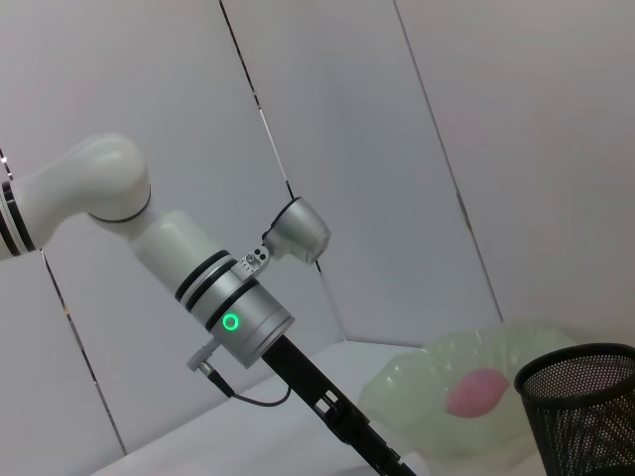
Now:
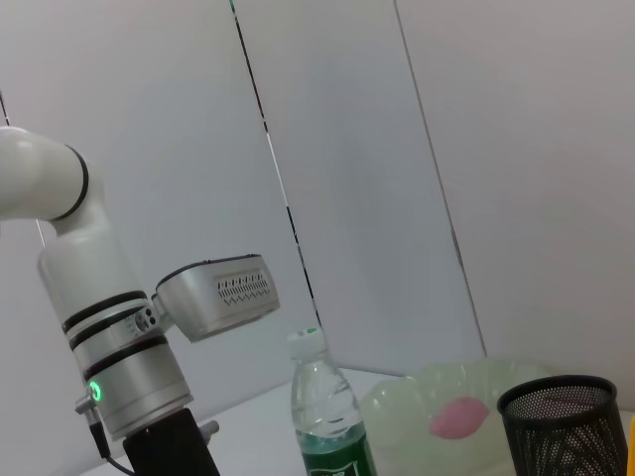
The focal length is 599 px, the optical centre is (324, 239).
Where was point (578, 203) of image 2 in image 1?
[590, 153]
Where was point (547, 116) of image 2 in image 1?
[550, 60]
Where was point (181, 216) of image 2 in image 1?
[175, 200]
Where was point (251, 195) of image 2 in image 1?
[247, 172]
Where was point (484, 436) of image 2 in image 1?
[504, 412]
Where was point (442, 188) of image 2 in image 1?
[442, 149]
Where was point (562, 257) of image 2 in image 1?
[576, 212]
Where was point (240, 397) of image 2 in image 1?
[254, 379]
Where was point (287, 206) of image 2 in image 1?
[286, 180]
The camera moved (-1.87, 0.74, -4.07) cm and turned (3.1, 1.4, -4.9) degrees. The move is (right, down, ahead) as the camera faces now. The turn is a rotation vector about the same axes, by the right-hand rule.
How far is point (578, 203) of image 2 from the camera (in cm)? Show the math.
In image 1: (590, 153)
Lens distortion: small
Corrected for the turn = (590, 153) rotated by (-3.1, -1.4, 4.9) degrees = (576, 209)
Disparity in y = 209 - 203 = 6 px, too small to triangulate
Depth by eye: about 59.6 cm
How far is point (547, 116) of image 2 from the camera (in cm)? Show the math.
In image 1: (550, 60)
Lens distortion: small
Corrected for the turn = (550, 60) rotated by (-3.1, -1.4, 4.9) degrees = (543, 115)
Disparity in x = 543 - 547 = -4 px, too small to triangulate
Depth by eye: about 60.0 cm
